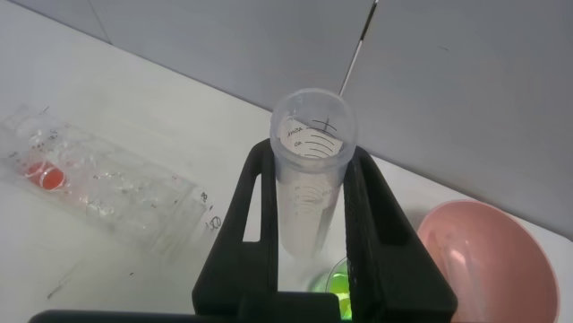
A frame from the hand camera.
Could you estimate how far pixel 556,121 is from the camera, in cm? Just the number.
27.7
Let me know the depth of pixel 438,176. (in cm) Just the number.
41.9
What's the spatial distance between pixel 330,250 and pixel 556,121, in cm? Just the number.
26.8
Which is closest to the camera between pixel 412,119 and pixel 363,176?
pixel 363,176
